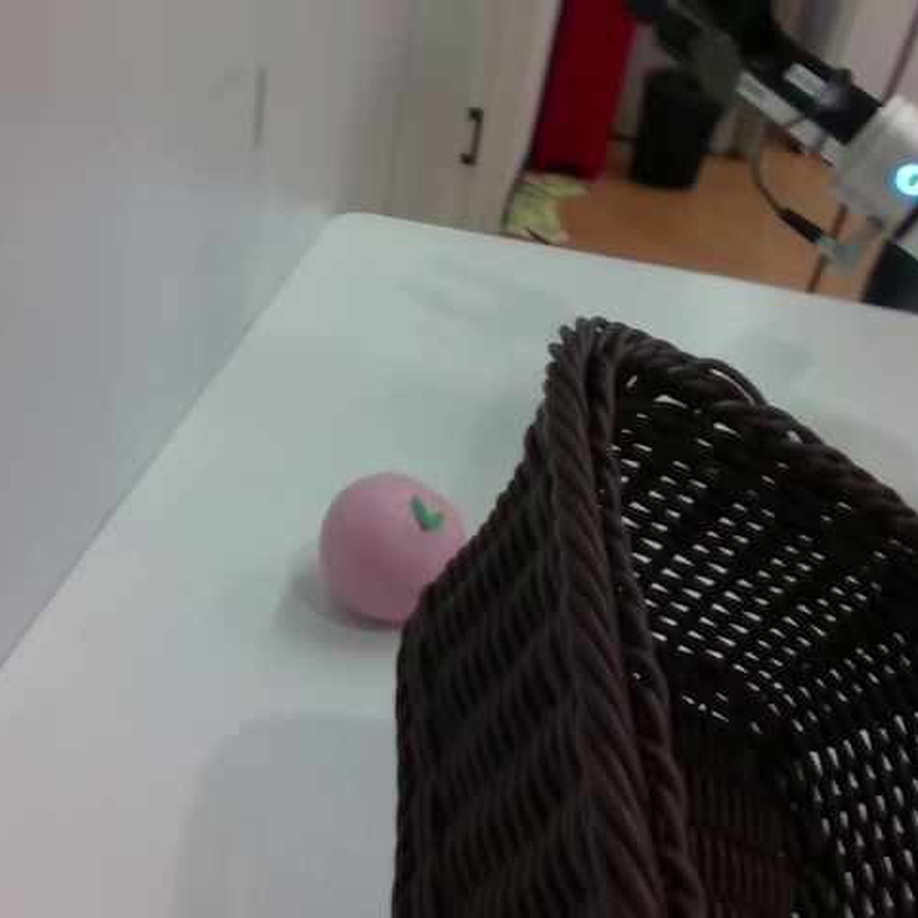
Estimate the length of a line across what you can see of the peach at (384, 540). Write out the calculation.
Real span ≈ 7.0 cm
Endpoints: (339, 603), (426, 484)
Apparent span = √((426 - 339)² + (603 - 484)²) = 147 px
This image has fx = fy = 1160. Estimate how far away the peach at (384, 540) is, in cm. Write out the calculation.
Distance = focal length · real span / apparent span = 1160 · 7.0 / 147 = 55.2 cm
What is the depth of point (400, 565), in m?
0.529
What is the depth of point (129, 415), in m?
0.598
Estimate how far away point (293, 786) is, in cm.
47.5
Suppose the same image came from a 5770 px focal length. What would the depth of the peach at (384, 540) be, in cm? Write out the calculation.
Distance = focal length · real span / apparent span = 5770 · 7.0 / 147 = 274.8 cm
